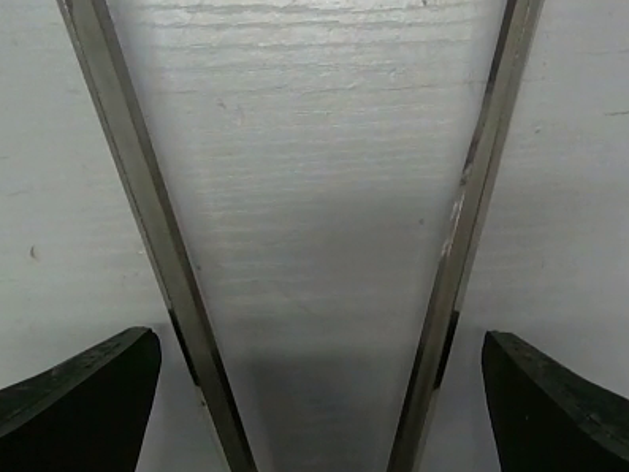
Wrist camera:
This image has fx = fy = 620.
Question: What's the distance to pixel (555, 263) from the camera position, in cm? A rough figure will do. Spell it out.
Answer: fifteen centimetres

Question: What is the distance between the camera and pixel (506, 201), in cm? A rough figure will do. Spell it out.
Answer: fifteen centimetres

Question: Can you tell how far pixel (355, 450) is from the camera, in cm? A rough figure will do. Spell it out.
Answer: sixteen centimetres

